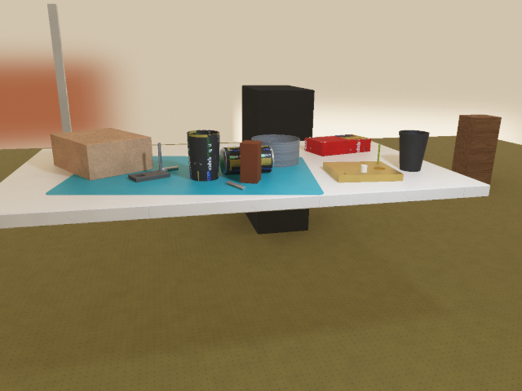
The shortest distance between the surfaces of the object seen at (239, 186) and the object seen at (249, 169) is 0.9 inches.
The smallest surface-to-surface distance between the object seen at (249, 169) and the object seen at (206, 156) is 2.2 inches.
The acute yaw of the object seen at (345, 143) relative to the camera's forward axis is 63°.
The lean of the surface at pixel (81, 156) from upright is 0°.
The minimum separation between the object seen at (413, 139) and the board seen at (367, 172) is 1.6 inches.
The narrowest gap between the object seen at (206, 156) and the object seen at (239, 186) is 1.8 inches.
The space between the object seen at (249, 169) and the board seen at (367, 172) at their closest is 6.8 inches.
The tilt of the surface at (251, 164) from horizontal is 90°.
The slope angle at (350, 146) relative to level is 90°.
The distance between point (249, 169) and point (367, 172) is 11.1 inches.
